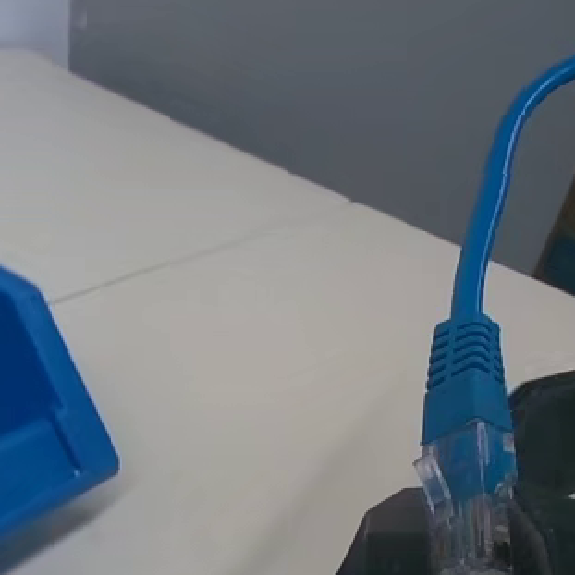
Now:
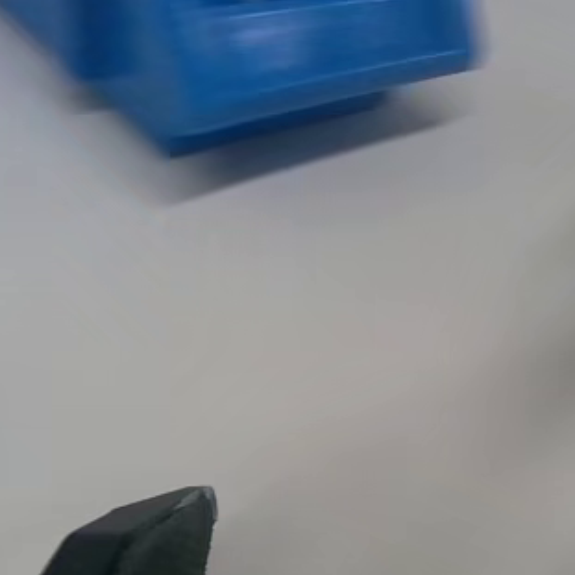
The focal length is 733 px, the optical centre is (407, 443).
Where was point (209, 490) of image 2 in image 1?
out of view
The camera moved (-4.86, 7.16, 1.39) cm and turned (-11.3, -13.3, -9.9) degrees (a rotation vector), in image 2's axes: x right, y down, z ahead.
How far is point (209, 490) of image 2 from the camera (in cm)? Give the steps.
Same point in image 1: out of view, so can't triangulate
Depth ≈ 10.3 cm
